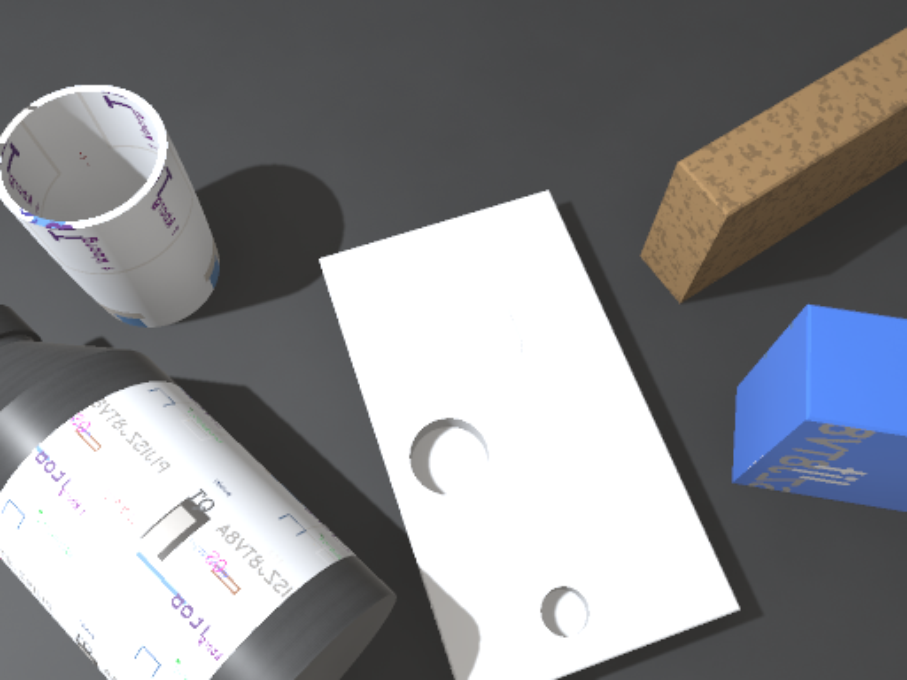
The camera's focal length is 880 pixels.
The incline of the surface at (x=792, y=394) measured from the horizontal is 90°.
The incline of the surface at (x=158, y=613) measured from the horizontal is 18°.
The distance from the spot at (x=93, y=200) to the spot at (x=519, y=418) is 16.4cm.
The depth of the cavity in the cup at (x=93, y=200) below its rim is 6.6cm.
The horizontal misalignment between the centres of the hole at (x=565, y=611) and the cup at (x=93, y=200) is 18.5cm.
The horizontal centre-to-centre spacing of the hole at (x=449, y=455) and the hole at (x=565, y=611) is 5.8cm.
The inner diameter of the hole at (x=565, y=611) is 1.4cm.
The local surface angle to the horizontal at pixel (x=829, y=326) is 0°.
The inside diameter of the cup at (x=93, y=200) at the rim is 4.5cm.
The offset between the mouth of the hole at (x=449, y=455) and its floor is 0.9cm.
